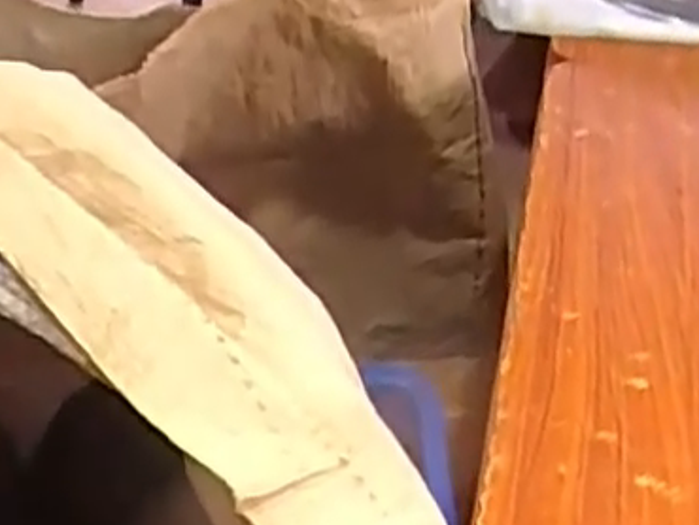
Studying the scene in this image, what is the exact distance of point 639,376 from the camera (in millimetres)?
521

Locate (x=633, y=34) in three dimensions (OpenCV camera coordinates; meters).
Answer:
(0.197, -0.157, 0.769)

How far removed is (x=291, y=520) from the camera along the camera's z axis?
32.4 cm

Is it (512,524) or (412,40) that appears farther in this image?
(412,40)

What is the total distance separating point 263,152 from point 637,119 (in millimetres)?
282

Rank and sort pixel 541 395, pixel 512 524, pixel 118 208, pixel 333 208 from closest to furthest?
pixel 118 208 → pixel 512 524 → pixel 541 395 → pixel 333 208

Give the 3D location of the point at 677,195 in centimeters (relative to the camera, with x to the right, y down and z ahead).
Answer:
(18.4, -3.7, 62.8)

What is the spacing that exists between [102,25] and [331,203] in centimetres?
25.2

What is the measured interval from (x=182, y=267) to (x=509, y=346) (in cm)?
18.9

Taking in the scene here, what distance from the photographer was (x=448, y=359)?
97.0 centimetres

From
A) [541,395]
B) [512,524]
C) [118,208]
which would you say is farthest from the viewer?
[541,395]

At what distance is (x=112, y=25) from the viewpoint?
670 mm

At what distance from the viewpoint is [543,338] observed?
53.1 cm

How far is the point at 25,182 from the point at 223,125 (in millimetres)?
431

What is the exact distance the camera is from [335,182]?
0.843 m

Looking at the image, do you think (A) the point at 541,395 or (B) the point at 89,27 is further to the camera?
(B) the point at 89,27

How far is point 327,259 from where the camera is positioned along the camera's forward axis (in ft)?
3.008

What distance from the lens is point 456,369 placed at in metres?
0.974

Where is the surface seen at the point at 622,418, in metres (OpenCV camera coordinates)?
(0.120, 0.069, 0.500)

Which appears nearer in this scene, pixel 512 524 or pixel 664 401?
pixel 512 524

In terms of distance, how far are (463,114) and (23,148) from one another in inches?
17.08

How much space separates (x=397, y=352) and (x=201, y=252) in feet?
1.939

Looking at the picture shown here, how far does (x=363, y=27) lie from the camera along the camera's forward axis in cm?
69.4
